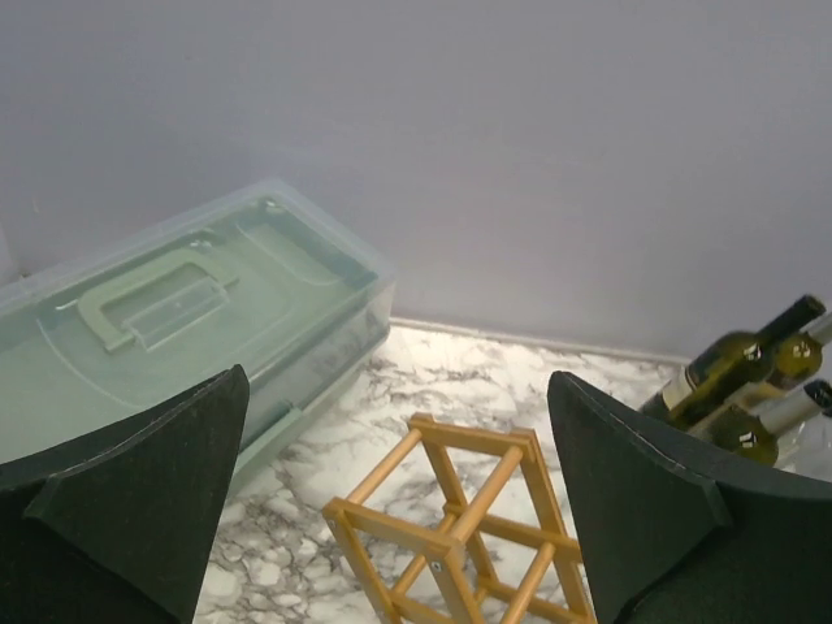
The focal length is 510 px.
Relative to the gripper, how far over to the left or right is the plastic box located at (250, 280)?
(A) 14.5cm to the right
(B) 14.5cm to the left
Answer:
B
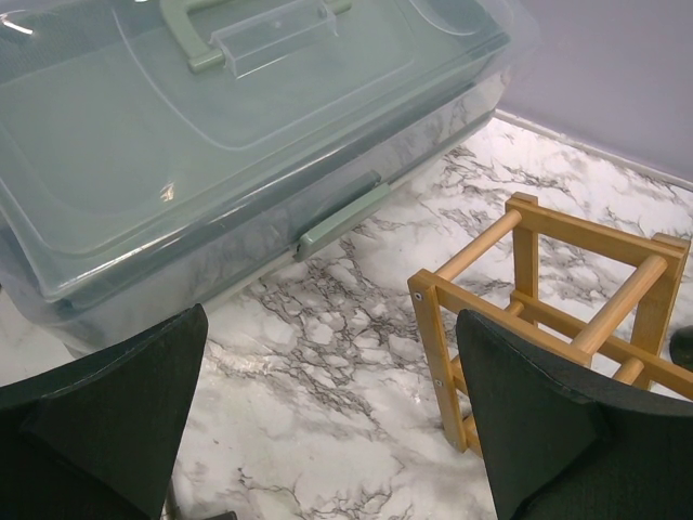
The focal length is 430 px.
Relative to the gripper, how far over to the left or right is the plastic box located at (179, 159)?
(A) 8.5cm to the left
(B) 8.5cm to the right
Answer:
A
